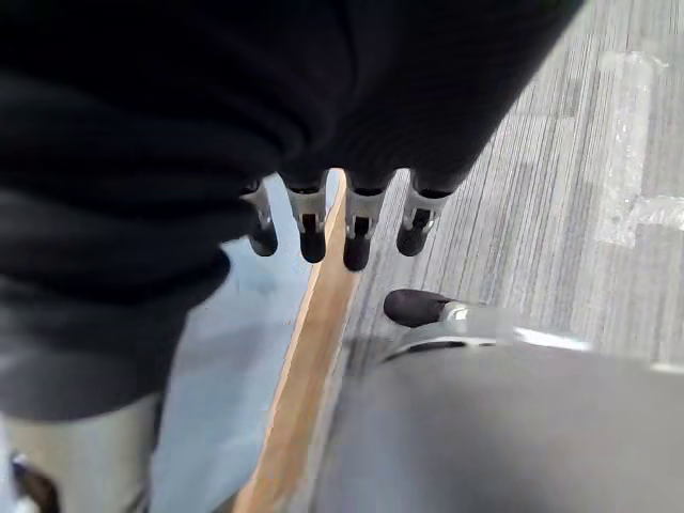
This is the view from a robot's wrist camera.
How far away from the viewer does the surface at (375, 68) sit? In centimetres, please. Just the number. 6.6
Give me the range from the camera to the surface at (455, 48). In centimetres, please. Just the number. 6.3
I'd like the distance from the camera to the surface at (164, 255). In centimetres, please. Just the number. 6.1
